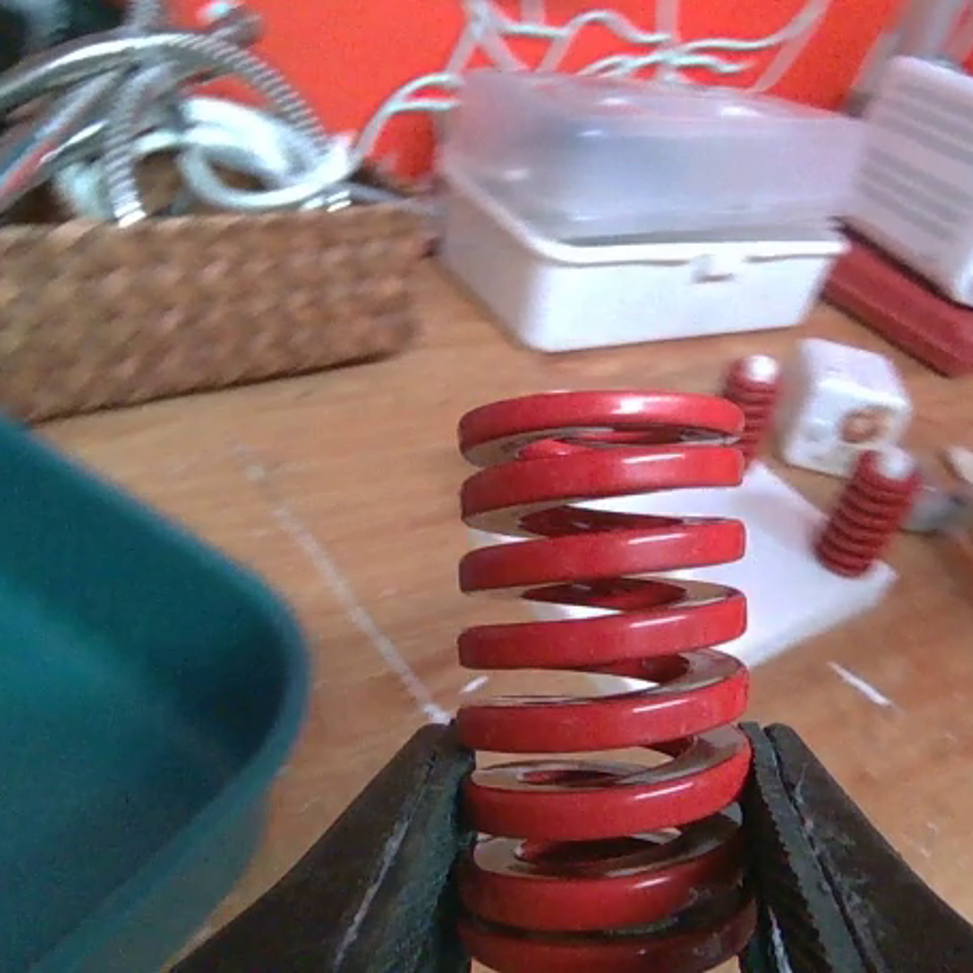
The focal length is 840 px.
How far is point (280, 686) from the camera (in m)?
0.217
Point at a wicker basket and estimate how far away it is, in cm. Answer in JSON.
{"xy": [71, 316], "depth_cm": 32.8}
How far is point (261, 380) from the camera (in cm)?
41.4
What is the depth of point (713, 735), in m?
0.080
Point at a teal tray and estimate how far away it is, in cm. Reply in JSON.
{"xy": [105, 679], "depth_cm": 25.8}
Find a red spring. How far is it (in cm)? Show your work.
Position in the image: (873, 502)
Edge pixels: (837, 573), (902, 450)
Span in the image = √((902 - 837)² + (573 - 450)²) = 139 px
Physical span ≈ 6.2 cm
Depth = focal length · physical span / span in the image = 840 · 6.2 / 139 = 37.5 cm
